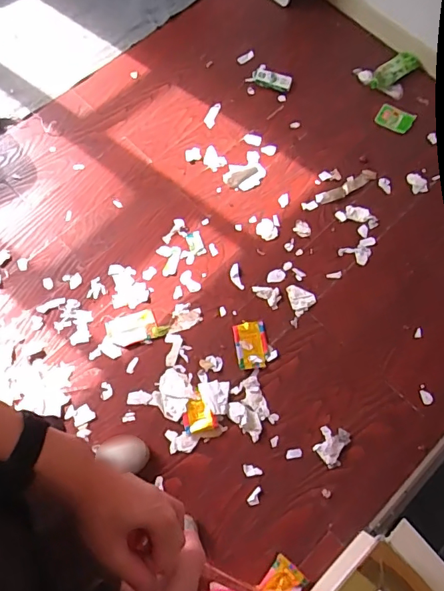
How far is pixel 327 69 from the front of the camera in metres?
1.64

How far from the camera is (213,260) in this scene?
1.48m

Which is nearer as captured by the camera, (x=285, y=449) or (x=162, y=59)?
(x=285, y=449)

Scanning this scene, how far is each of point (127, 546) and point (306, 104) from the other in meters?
1.54

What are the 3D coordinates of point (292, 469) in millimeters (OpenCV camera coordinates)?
(193, 474, 1275)

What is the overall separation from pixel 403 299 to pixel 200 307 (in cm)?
61.5

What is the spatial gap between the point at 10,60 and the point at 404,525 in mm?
2162

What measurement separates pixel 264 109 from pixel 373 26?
1.554 ft

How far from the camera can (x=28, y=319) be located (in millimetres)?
1427

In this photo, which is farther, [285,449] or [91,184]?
[91,184]

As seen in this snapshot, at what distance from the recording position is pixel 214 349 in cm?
138.7

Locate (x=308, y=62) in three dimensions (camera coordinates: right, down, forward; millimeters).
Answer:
(306, -822, 1648)

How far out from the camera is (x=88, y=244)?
1509 mm

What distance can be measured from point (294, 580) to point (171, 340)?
2.313 ft

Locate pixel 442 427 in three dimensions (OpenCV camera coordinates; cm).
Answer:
(61.7, 37.1, 130.8)

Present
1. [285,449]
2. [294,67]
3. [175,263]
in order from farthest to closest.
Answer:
1. [294,67]
2. [175,263]
3. [285,449]

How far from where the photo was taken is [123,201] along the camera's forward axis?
5.085 ft

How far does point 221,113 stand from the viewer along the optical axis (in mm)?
1627

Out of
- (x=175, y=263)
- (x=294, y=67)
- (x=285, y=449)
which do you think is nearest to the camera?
(x=285, y=449)

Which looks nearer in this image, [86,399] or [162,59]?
[86,399]

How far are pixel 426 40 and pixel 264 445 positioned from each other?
143.8cm

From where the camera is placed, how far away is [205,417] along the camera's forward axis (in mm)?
1314

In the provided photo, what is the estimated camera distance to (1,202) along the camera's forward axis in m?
1.59
